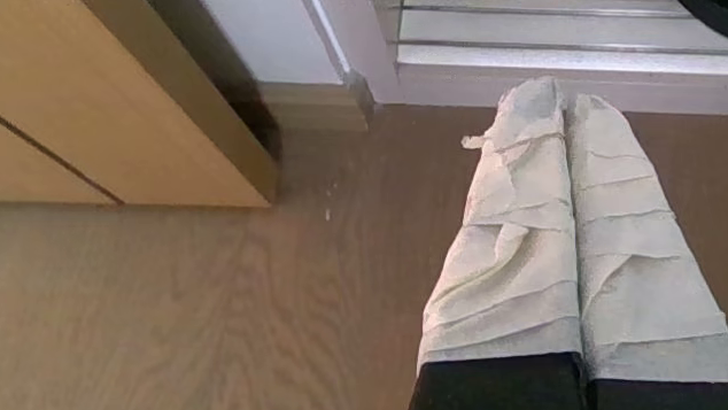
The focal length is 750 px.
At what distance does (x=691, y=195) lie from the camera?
70.3 centimetres

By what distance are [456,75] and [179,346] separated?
0.372m

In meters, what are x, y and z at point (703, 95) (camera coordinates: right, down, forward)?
(0.348, -0.111, 0.712)

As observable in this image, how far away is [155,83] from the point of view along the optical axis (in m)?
0.558

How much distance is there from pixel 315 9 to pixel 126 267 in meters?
0.323

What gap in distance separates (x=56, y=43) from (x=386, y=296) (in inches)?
14.26

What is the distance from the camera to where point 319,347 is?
724 millimetres

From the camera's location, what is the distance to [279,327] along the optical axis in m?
0.737

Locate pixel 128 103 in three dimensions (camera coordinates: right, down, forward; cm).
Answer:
(-17.5, -7.8, 59.3)

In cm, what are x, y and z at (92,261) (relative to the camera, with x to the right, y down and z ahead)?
(-26.2, 5.3, 79.4)

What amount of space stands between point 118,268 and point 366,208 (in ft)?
0.817

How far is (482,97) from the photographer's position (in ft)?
2.519

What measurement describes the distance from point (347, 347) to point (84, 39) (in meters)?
0.359

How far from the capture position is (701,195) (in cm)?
70.3

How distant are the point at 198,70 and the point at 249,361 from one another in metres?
0.279

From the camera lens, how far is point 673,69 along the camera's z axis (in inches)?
26.94

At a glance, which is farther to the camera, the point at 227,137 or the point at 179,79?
the point at 227,137

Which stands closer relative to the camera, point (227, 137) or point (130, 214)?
point (227, 137)

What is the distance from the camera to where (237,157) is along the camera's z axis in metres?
0.696

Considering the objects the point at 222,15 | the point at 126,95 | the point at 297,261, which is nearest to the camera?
the point at 126,95

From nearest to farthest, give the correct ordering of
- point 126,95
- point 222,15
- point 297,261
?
1. point 126,95
2. point 222,15
3. point 297,261

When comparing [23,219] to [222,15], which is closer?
[222,15]

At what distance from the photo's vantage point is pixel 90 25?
1.619 feet
